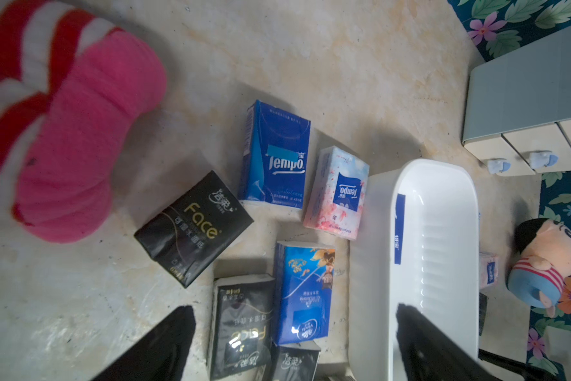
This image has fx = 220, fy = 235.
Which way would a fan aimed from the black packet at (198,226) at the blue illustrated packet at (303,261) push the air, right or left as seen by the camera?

right

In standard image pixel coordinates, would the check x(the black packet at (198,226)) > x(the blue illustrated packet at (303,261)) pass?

no

